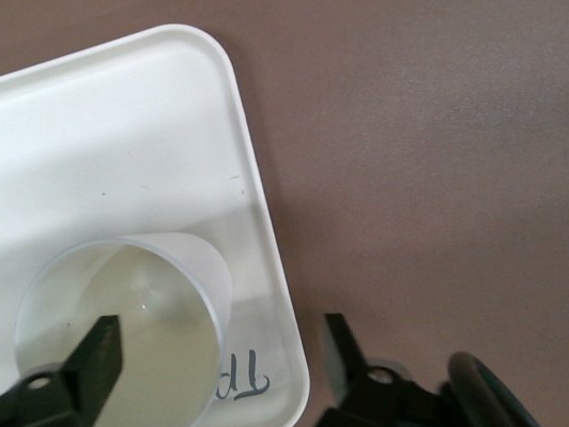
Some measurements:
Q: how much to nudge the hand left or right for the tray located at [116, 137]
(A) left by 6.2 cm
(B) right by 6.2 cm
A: A
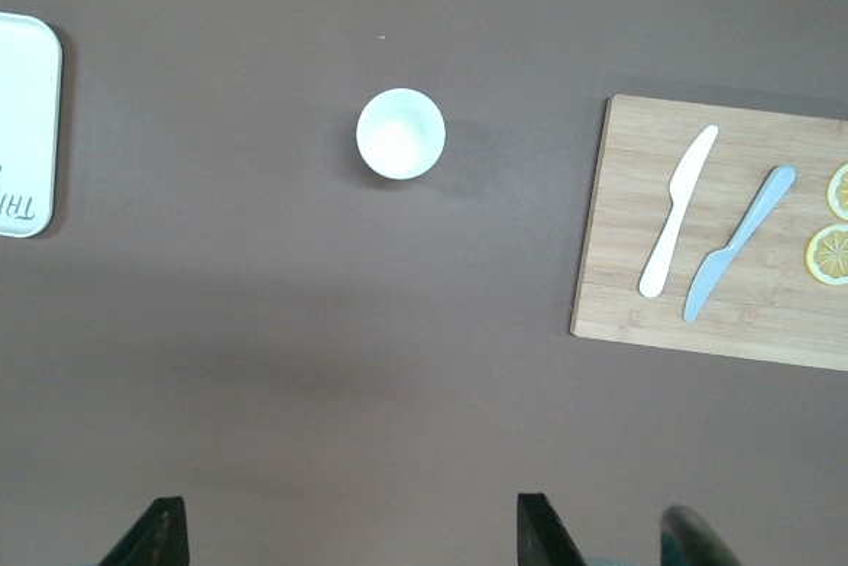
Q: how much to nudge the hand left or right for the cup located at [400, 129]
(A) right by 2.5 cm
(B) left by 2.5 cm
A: A
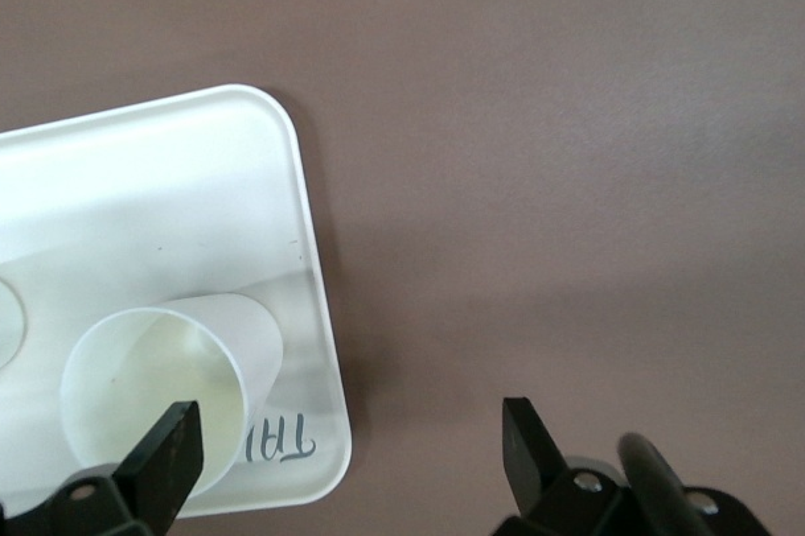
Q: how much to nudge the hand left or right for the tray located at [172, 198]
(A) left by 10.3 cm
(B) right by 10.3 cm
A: A
